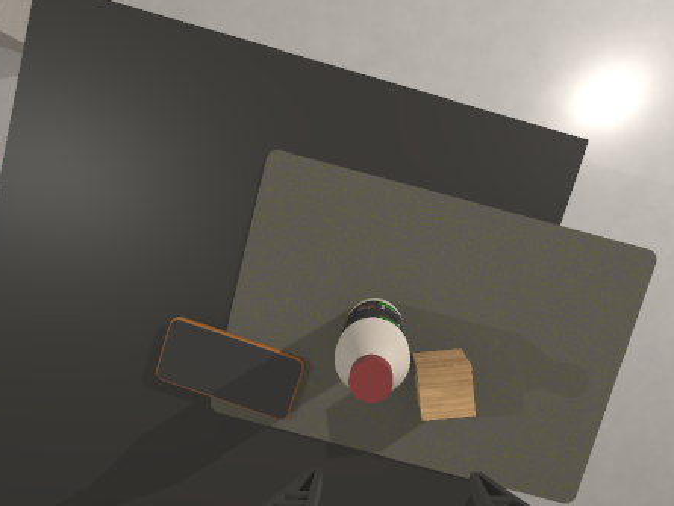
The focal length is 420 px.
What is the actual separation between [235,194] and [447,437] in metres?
0.339

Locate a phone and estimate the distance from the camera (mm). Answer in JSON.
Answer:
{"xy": [230, 368], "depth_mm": 447}

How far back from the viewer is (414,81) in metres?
1.324

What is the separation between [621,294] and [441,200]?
208 mm

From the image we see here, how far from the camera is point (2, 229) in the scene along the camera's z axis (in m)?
0.477

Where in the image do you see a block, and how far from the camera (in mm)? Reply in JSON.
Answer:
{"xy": [444, 384], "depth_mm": 382}

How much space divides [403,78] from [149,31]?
1014 millimetres

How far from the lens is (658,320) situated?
1.276 metres

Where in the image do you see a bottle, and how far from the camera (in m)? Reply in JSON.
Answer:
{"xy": [371, 347], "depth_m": 0.300}

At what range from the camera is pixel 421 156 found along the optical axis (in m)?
0.426

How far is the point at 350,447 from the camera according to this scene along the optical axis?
449mm

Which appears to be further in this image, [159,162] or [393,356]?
[159,162]

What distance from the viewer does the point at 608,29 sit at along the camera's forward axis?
4.113 ft

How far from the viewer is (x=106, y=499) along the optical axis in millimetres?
482

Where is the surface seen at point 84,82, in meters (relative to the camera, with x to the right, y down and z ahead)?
(-0.251, -0.169, 0.459)

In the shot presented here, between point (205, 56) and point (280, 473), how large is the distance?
442 millimetres

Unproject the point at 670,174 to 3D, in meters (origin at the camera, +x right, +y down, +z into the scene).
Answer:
(1.042, -0.240, 1.252)

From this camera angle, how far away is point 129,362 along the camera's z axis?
47.0 cm
